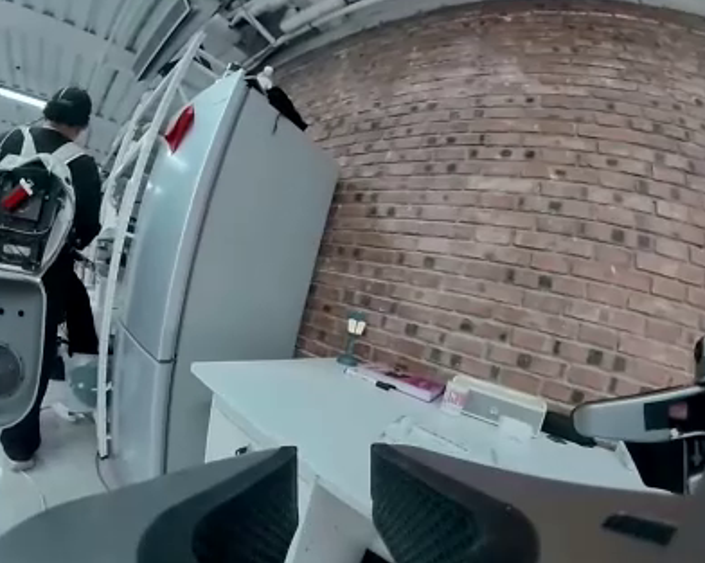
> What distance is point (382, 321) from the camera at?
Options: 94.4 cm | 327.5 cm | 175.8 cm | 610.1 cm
94.4 cm
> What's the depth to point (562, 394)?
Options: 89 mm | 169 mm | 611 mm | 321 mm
611 mm
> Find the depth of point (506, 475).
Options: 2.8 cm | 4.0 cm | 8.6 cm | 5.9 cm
5.9 cm
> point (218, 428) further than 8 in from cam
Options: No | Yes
Yes
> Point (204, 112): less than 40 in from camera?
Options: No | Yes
Yes
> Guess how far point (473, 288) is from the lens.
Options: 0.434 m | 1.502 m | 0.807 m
0.807 m
